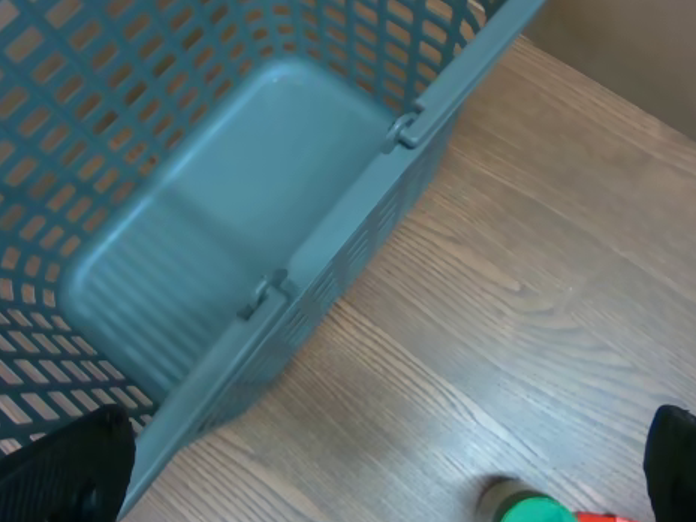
The camera is separated from the basket near (202, 261) by 19.6in.
Between the surface at (476, 112) and the surface at (554, 325), the one closer to the camera is the surface at (554, 325).
The real-world distance between the surface at (476, 112) and the basket near (202, 261) is approximately 13.2in.
Seen from the camera, of the surface at (313, 90) and the surface at (639, 480) the further one is the surface at (313, 90).
The surface at (339, 75) sits 20.8in from the camera.
Seen from the camera, the surface at (157, 353) lies at a depth of 18.7in.
Looking through the camera, the surface at (304, 213) is about 19.8in away.
